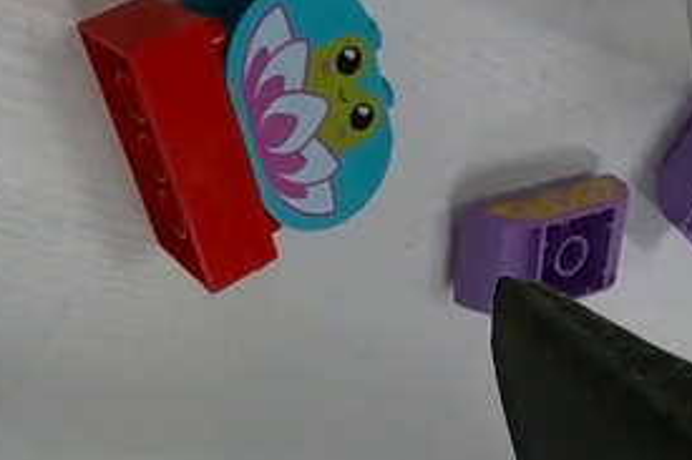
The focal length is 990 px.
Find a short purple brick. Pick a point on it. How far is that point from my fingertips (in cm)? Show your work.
Where the fingertips would meet: at (192, 300), depth ≈ 14.9 cm
Short purple brick: at (552, 235), depth ≈ 30.3 cm
Ahead = object depth - fingertip depth = 30.3 - 14.9 = 15.4 cm
Right of the fingertips ≈ 10.5 cm
Down from the fingertips ≈ -0.3 cm
Distance = √(ahead² + right² + down²) = √(15.4² + 10.5² + (-0.3)²) = 18.6 cm
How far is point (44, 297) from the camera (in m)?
0.25
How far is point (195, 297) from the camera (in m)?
0.27
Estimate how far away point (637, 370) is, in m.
0.10
